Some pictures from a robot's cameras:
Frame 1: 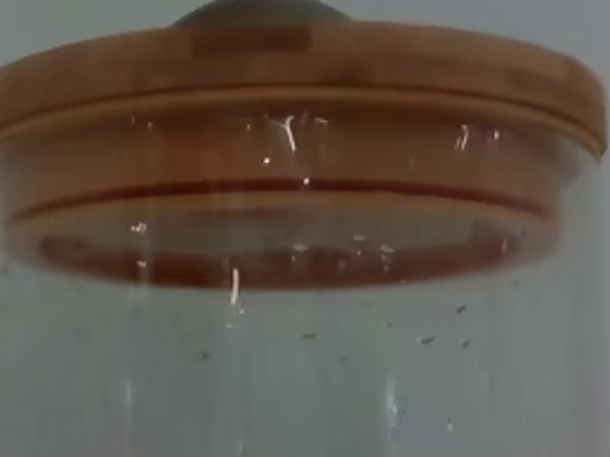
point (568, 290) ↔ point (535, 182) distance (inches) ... 10
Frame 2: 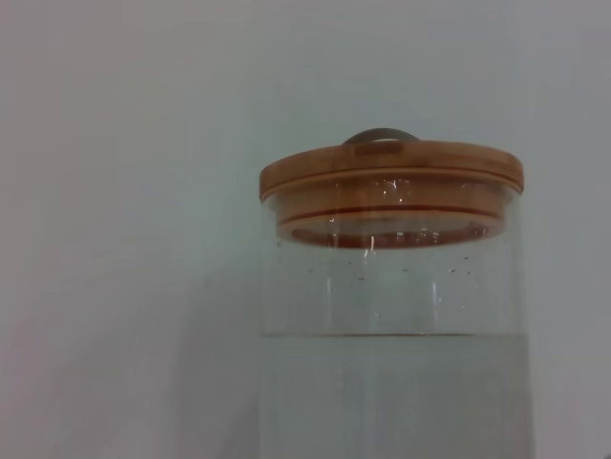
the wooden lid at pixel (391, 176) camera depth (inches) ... 11
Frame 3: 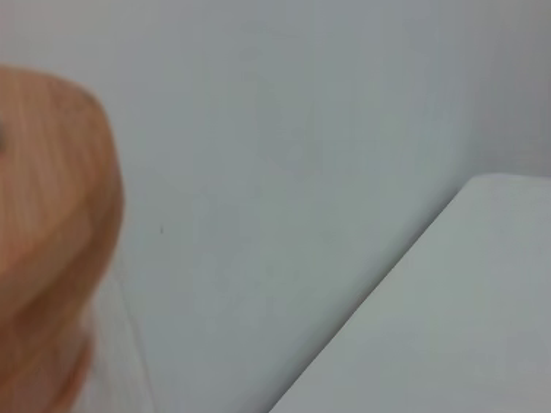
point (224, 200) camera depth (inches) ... 20
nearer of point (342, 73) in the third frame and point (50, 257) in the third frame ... point (50, 257) in the third frame
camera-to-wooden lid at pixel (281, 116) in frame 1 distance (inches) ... 11
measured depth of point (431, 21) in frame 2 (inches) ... 20
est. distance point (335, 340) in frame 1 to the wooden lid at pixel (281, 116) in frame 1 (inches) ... 2
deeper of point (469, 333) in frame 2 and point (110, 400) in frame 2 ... point (110, 400) in frame 2
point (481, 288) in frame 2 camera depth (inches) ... 13
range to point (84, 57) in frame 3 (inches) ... 16
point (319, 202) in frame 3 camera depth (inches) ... 24
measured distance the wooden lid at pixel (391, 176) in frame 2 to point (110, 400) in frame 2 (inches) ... 10
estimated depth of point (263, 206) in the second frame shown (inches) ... 13
